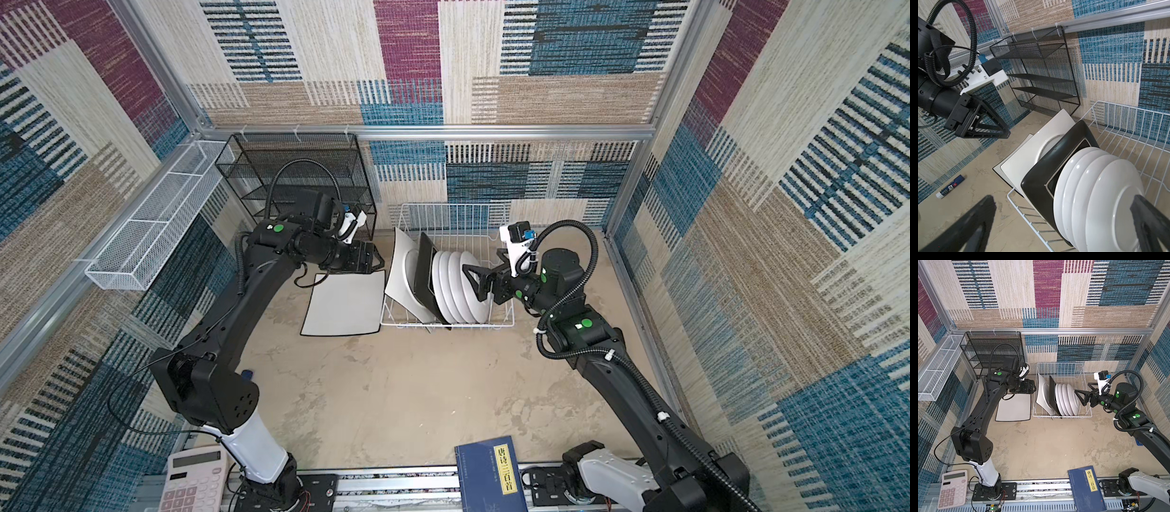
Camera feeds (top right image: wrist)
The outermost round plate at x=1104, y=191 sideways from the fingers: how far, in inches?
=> right 2.9 in
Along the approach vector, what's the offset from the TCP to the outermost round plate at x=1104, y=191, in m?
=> 0.110 m
